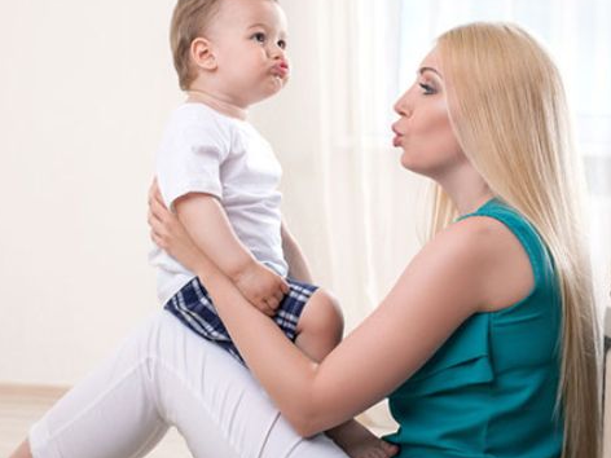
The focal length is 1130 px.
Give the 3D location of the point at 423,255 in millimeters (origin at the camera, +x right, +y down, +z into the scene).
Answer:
(130, 29, 1237)

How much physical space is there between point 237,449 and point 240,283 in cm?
27

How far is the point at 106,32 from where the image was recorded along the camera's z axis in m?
3.88

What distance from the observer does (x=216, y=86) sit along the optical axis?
1847mm

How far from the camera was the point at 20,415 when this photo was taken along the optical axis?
3420 mm

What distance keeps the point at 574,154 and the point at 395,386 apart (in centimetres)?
37

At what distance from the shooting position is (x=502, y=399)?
4.18 feet

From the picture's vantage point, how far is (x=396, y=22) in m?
3.68

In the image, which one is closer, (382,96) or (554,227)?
(554,227)

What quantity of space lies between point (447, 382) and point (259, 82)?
2.43 feet

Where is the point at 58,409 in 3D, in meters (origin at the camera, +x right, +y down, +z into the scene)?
(-0.33, 0.24, 1.49)

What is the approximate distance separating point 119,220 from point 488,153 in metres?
2.68

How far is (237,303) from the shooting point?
143 centimetres

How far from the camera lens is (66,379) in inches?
153

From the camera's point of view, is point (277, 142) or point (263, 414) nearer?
point (263, 414)

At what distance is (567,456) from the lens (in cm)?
134

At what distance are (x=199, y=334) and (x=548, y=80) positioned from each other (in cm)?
55

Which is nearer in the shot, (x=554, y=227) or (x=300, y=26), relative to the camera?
(x=554, y=227)

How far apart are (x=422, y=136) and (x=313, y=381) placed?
13.2 inches

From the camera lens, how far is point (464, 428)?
1.27 m

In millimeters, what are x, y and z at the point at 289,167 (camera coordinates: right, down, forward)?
(-53, -200, 3665)
